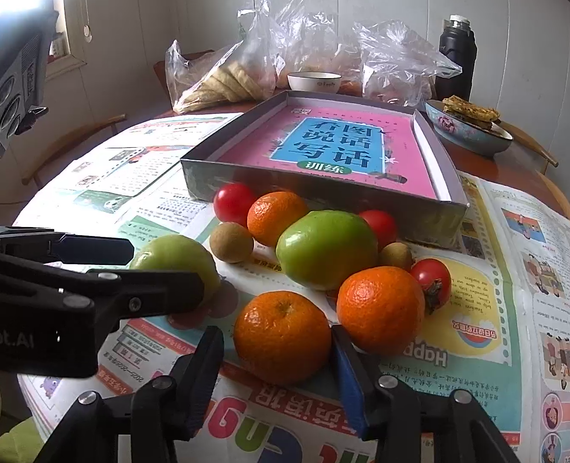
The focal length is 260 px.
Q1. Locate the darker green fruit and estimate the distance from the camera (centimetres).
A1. [326, 250], 13 cm

